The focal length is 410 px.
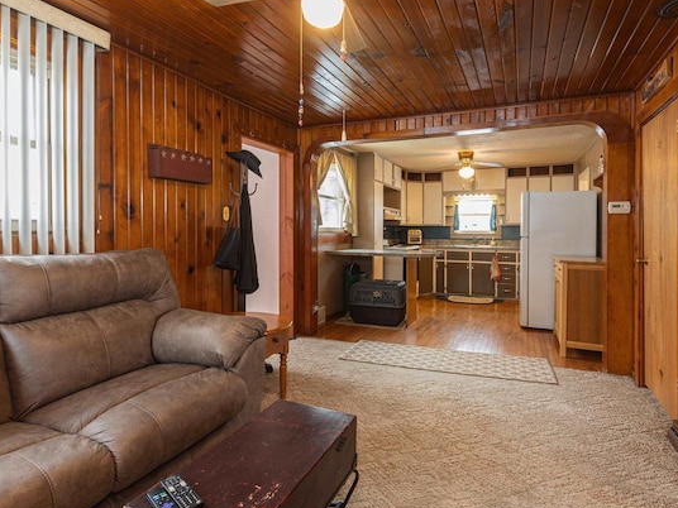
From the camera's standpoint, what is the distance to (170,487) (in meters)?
1.12

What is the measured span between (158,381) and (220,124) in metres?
2.31

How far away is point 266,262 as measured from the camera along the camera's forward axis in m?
4.56

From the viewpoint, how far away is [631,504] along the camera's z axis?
1.67m

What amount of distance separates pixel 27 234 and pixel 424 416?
8.02ft

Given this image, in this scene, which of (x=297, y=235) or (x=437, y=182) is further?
(x=437, y=182)

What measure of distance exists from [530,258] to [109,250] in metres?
4.16

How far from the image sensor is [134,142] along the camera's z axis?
2.76 m

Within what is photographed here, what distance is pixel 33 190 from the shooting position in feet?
7.50

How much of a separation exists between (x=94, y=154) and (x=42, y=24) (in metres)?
0.68

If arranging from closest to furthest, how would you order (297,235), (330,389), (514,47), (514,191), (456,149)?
(514,47), (330,389), (297,235), (456,149), (514,191)

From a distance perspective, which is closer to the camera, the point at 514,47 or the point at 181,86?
the point at 514,47

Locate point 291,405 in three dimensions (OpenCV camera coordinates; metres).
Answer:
(-0.19, 0.63, 1.71)

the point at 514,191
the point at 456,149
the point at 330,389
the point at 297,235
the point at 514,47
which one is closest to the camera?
the point at 514,47

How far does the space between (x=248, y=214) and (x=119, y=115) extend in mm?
1221

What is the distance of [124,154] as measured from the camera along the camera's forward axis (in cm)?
270

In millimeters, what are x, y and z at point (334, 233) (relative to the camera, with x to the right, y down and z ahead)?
(-49, -284, 5625)

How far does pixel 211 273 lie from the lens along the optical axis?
135 inches

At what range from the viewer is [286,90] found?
3.40 metres

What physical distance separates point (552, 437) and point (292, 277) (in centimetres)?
292

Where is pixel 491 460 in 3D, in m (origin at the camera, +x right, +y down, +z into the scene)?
(0.78, 1.05, 2.03)

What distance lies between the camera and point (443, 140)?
204 inches
